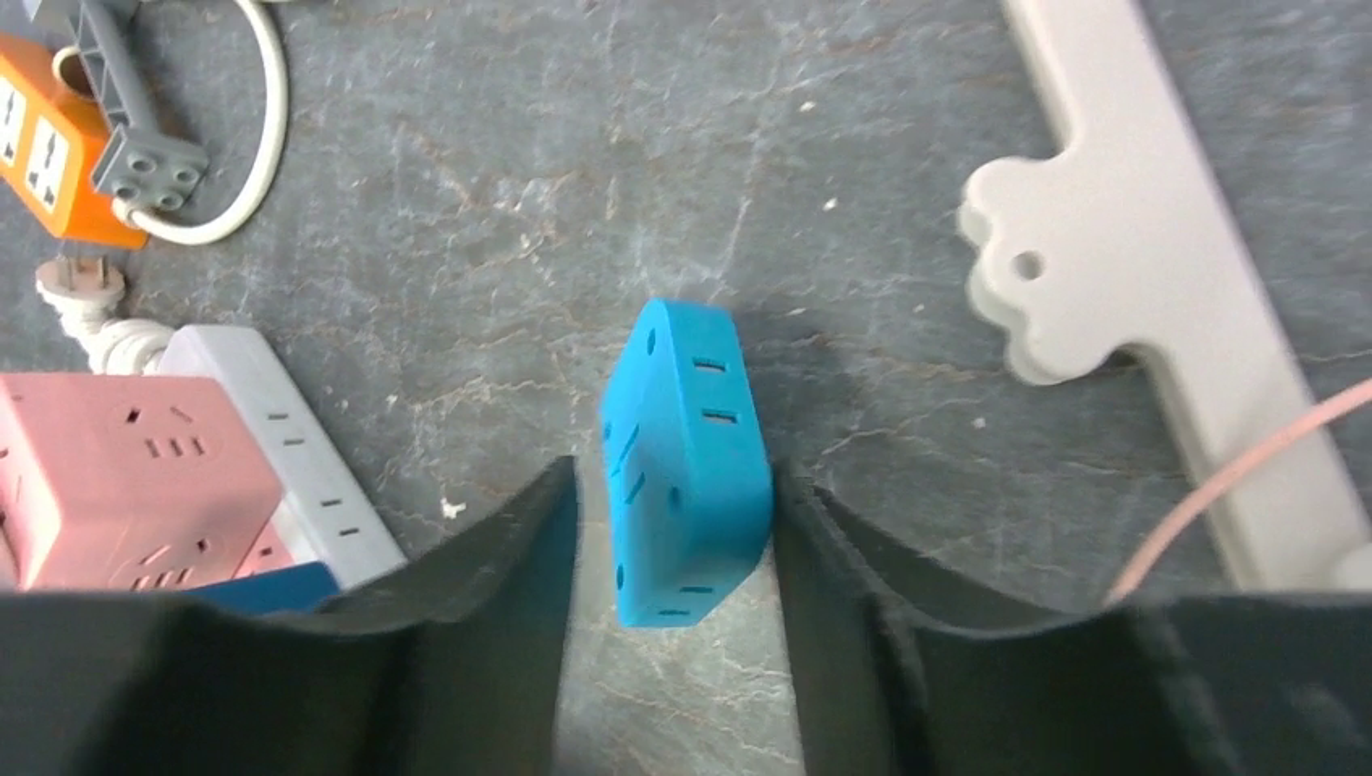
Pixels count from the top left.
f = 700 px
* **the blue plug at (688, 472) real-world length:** 6.8 centimeters
